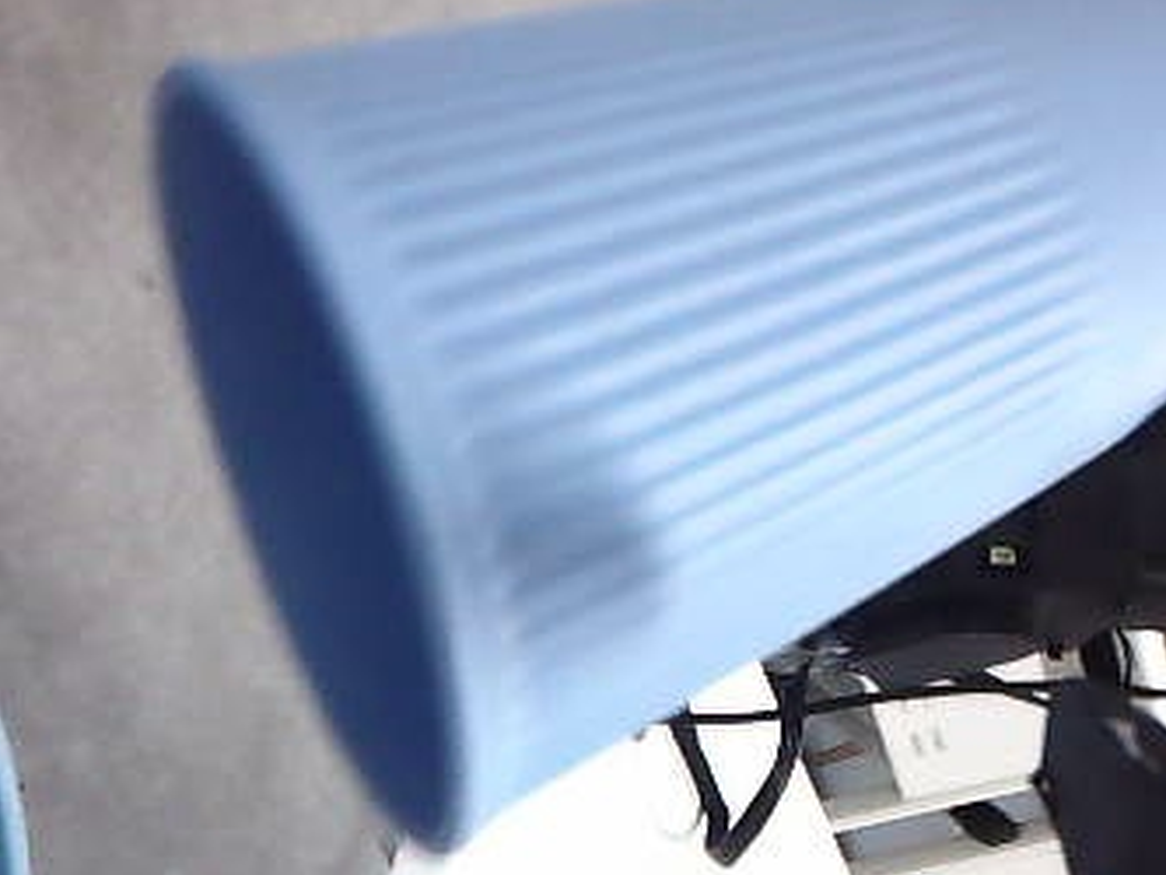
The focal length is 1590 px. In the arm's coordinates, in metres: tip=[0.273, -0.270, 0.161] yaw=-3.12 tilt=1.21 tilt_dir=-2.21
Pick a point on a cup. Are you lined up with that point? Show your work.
Cup: at (726, 355)
Where the gripper would land if it went straight down: (483, 737)
Gap right in the picture ≈ -0.001 m
Gap up in the picture ≈ 0.027 m
Picture right, in the arm's axes = (cos(yaw), sin(yaw)) = (cos(-3.12), sin(-3.12)) = (-1.000, -0.022)
Picture up, in the arm's axes = (-sin(yaw), cos(yaw)) = (0.022, -1.000)
Move = gap right * picture right + gap up * picture up = -0.001 * (-1.000, -0.022) + 0.027 * (0.022, -1.000) = (0.002, -0.027) m
Target = tip + move = (0.273, -0.270) + (0.002, -0.027) = (0.275, -0.297) m
Distance to move = sqrt(0.002^2 + (-0.027)^2) = 0.027 m
Lined up (within 0.02 m)? 0.027 >= 0.02, so no
